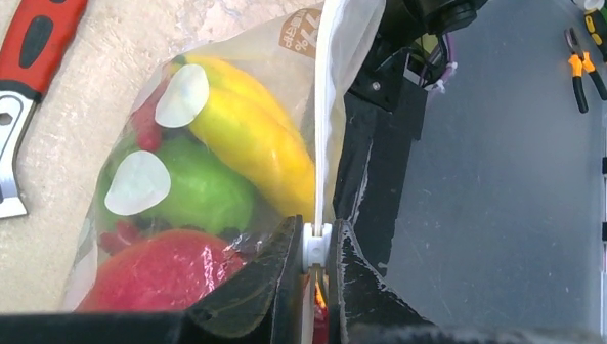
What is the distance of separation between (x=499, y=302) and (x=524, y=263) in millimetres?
72

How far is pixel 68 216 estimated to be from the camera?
1.048 feet

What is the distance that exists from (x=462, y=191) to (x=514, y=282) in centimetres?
13.3

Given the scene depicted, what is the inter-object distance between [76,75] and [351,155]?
24.4 centimetres

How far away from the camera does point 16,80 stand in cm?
30.5

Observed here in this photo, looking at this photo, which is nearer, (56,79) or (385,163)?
(56,79)

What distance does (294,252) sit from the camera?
0.363ft

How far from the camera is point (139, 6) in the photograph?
1.206ft

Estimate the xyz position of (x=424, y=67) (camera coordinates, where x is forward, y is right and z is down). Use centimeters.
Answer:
(50.8, 14.4, -12.4)

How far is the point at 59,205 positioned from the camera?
1.044 feet

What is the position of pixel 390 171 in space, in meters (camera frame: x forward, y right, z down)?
(0.457, 0.092, -0.001)

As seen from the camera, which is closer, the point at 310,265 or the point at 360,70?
the point at 310,265

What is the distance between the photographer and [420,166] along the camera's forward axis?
479 mm

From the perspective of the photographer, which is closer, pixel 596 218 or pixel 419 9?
pixel 419 9

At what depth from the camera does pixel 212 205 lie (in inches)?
7.11

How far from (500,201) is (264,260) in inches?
19.73

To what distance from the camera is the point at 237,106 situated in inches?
7.43

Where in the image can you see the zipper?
(321, 98)
